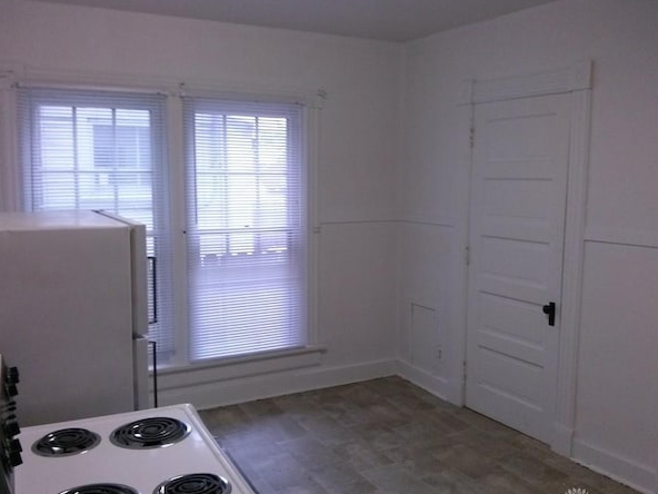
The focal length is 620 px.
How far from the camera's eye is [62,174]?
387 centimetres

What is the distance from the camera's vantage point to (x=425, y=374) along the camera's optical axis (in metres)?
4.83

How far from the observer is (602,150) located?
11.1 ft

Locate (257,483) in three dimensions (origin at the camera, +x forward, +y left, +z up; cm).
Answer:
(336, 39, -128)

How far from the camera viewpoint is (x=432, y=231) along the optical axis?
4674 mm

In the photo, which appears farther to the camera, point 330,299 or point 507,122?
point 330,299

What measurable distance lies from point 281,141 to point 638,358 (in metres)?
2.70

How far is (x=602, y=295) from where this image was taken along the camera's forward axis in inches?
134

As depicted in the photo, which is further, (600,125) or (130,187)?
(130,187)

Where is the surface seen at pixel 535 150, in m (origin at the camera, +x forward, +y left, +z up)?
(3.78, -1.25, 0.58)

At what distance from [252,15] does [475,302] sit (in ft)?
7.92

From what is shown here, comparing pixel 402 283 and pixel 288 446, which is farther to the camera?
pixel 402 283

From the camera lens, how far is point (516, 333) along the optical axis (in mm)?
4008

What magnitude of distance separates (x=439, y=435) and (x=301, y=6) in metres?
2.80

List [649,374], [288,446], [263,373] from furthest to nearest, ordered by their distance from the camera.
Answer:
[263,373], [288,446], [649,374]

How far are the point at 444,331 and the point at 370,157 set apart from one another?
56.9 inches

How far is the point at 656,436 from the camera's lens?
10.4ft

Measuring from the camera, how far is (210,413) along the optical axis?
4.33 metres

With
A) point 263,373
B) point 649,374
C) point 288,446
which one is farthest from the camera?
point 263,373

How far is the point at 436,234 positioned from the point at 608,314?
60.1 inches

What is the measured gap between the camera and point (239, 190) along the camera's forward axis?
174 inches

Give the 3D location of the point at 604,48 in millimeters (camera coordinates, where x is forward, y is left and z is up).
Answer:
(3360, -1484, 1070)

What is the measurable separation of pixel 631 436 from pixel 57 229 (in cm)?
300
